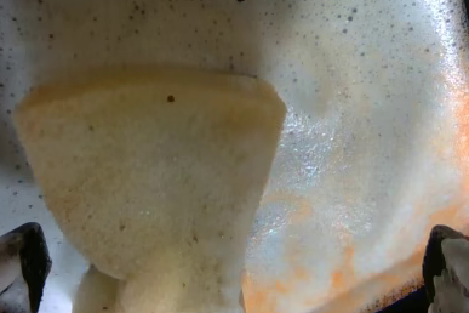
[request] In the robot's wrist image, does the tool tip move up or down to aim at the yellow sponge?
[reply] up
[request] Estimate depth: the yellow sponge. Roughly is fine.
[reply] 8 centimeters
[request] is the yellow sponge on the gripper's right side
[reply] no
